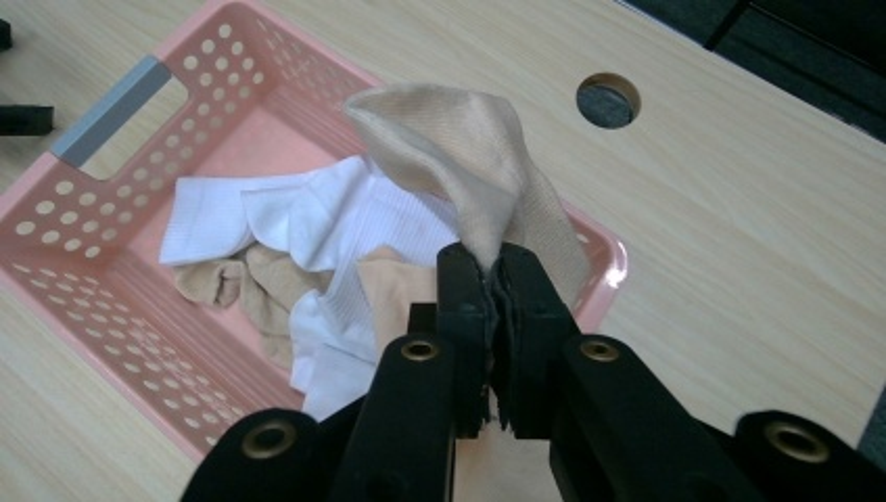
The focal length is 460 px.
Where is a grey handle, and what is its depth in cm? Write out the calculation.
Pixel: (111, 107)
Opposite edges: (64, 158), (160, 62)
Apparent span = √((160 − 64)² + (158 − 62)²) = 136 px
Physical span ≈ 7.7 cm
Depth = focal length × physical span / apparent span = 460 × 7.7 / 136 = 26.0 cm
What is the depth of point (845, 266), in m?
0.31
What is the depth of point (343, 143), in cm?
33.9
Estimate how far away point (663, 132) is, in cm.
33.9
